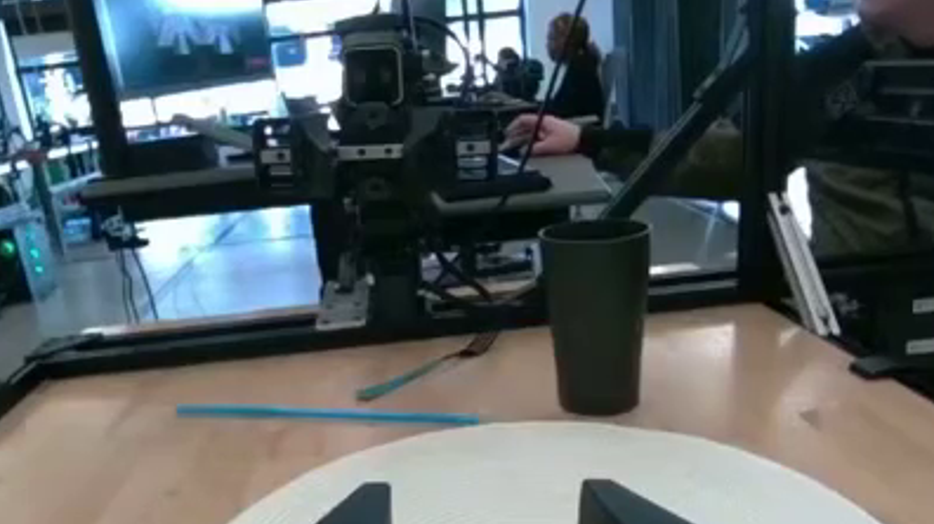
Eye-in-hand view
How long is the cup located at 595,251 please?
14.0 cm
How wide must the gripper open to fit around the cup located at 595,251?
6.4 cm
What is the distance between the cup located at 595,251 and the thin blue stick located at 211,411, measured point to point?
33.6 cm
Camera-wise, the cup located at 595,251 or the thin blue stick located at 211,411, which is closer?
the cup
